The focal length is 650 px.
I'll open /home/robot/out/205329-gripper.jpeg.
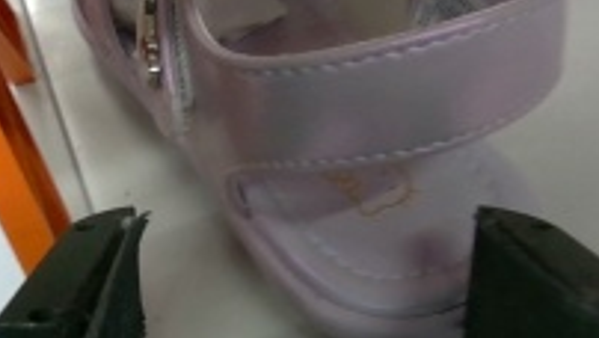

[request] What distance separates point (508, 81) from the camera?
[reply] Approx. 0.077 m.
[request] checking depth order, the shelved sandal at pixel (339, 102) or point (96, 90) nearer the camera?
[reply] The shelved sandal at pixel (339, 102).
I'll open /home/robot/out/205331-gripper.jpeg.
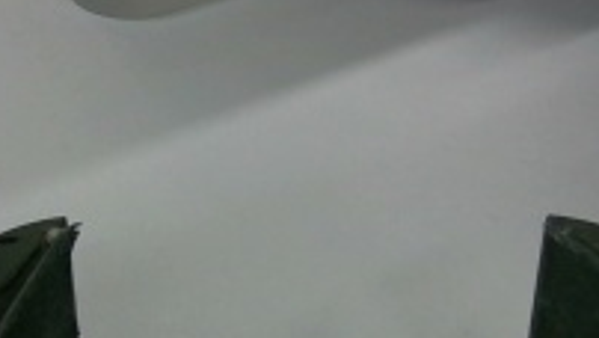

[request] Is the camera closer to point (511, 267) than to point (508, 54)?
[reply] Yes.
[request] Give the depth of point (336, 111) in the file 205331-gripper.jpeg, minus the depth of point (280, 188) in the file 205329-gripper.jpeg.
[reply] 0.055 m.
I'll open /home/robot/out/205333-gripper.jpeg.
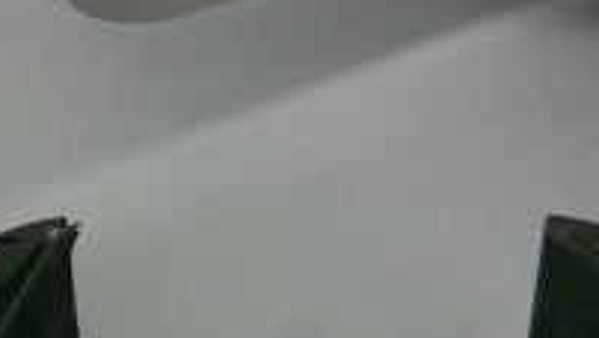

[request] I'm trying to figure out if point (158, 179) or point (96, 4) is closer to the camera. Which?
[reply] Point (158, 179).
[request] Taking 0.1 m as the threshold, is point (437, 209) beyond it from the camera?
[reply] Yes.
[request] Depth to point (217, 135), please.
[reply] Approx. 0.171 m.
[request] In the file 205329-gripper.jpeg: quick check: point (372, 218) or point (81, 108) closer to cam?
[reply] Point (372, 218).
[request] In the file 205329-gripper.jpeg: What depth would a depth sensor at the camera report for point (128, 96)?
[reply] Approx. 0.175 m.
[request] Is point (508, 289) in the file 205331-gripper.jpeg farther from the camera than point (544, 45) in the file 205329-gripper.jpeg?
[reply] Yes.
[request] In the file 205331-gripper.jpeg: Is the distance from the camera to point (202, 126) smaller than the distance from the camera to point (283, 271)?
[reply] No.
